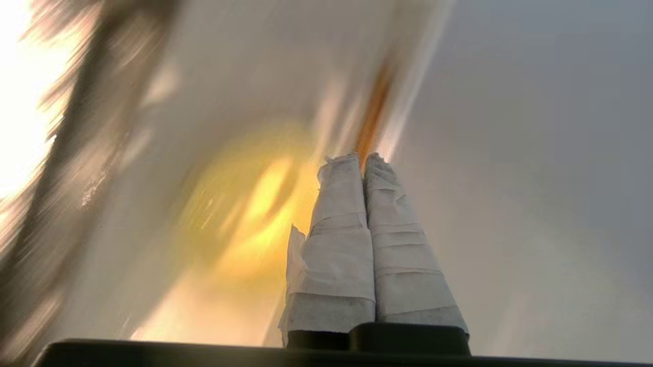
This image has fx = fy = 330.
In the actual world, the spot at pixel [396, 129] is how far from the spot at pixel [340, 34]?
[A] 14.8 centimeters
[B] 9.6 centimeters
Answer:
B
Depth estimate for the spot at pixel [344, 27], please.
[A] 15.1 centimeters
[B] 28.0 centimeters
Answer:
B
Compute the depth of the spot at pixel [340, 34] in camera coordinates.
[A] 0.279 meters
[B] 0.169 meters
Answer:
A
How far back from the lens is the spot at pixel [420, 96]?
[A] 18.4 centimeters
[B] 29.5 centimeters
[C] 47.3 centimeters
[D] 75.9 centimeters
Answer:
B
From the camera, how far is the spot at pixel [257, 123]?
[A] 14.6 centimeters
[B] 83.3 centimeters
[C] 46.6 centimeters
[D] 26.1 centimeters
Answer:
D
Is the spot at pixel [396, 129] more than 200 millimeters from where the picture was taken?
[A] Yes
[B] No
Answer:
A
